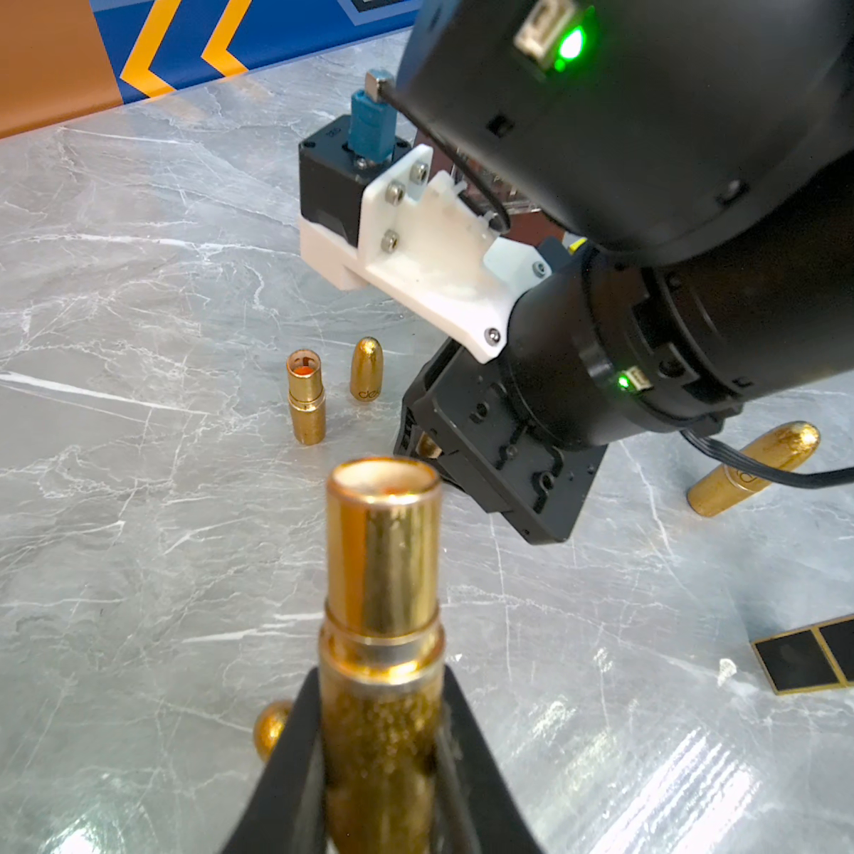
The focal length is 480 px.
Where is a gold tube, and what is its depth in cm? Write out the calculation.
Position in the image: (375, 745)
Edges: (319, 655), (443, 655)
Span in pixels = 443 − 319 = 124 px
Real span ≈ 1.7 cm
Distance = focal length × real span ÷ span in pixels = 480 × 1.7 ÷ 124 = 6.6 cm
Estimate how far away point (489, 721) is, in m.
0.21
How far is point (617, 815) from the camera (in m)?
0.20
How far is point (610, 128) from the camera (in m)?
0.07
